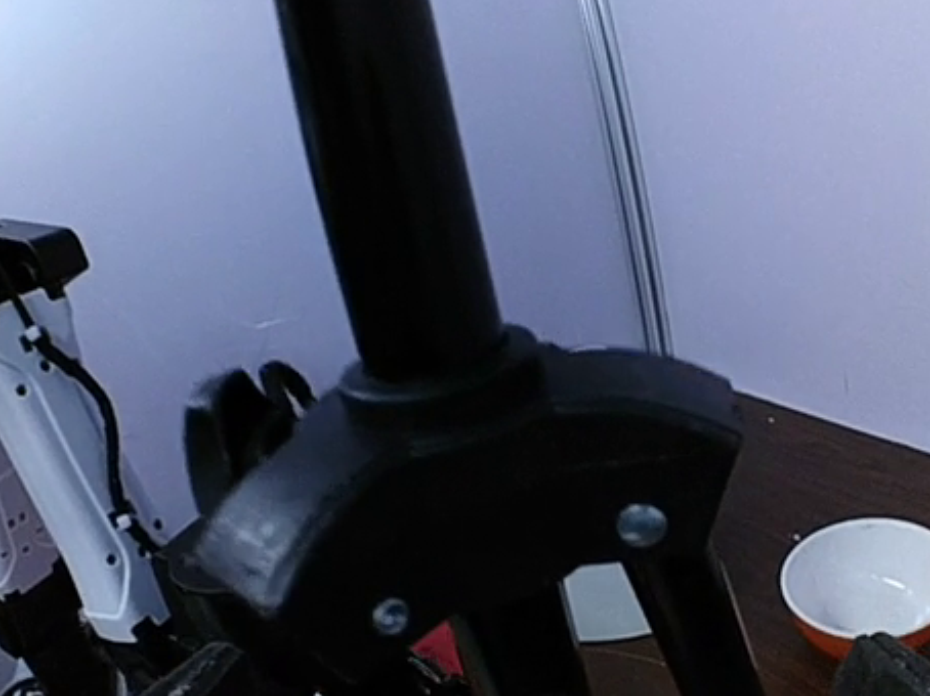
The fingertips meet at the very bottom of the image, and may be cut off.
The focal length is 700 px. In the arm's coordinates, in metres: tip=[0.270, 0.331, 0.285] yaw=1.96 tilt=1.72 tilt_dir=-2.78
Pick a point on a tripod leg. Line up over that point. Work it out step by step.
Tripod leg: at (521, 660)
Spot straight below the gripper: (548, 691)
Gap right in the image ≈ -0.001 m
Gap up in the image ≈ -0.006 m, ignoring height (the point only appears above the landing spot because of the viewpoint)
Image right, in the arm's axes = (cos(yaw), sin(yaw)) = (cos(1.96), sin(1.96)) = (-0.379, 0.925)
Image up, in the arm's axes = (-sin(yaw), cos(yaw)) = (-0.925, -0.379)
Move = gap right × image right + gap up × image up = -0.001 × (-0.379, 0.925) + (-0.006) × (-0.925, -0.379) = (0.006, 0.001) m
Goal = tip + move = (0.270, 0.331) + (0.006, 0.001) = (0.276, 0.332) m
Length of the move = √(0.006² + 0.001²) = 0.006 m
Lined up already (within 0.02 m)? 0.006 < 0.02, so yes
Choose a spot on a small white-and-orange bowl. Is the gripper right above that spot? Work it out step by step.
Small white-and-orange bowl: at (859, 578)
Spot straight below the gripper: (548, 691)
Gap right in the image ≈ 0.171 m
Gap up in the image ≈ 0.285 m
Image right, in the arm's axes = (cos(yaw), sin(yaw)) = (cos(1.96), sin(1.96)) = (-0.379, 0.925)
Image up, in the arm's axes = (-sin(yaw), cos(yaw)) = (-0.925, -0.379)
Move = gap right × image right + gap up × image up = 0.171 × (-0.379, 0.925) + 0.285 × (-0.925, -0.379) = (-0.328, 0.050) m
Goal = tip + move = (0.270, 0.331) + (-0.328, 0.050) = (-0.058, 0.381) m
Length of the move = √((-0.328)² + 0.050²) = 0.332 m
Lined up (within 0.02 m)? 0.332 ≥ 0.02, so no
